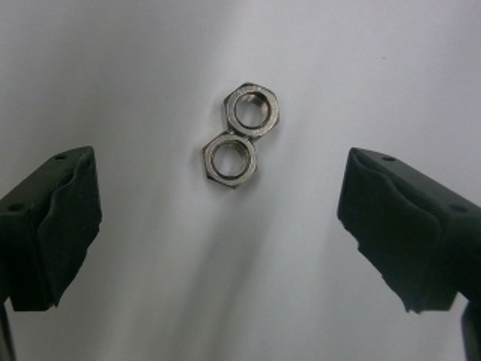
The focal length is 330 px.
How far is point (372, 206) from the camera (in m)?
0.090
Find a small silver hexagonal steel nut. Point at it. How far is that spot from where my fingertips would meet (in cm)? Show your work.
Where the fingertips would meet: at (228, 199), depth ≈ 11.2 cm
Small silver hexagonal steel nut: at (227, 139), depth ≈ 13.1 cm
Ahead = object depth - fingertip depth = 13.1 - 11.2 = 1.9 cm
Right of the fingertips ≈ 0.2 cm
Down from the fingertips ≈ -2.3 cm
Total distance = sqrt(ahead^2 + right^2 + down^2) = sqrt(1.9^2 + 0.2^2 + (-2.3)^2) = 3.0 cm
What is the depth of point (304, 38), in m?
0.139
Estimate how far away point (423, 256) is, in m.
0.073
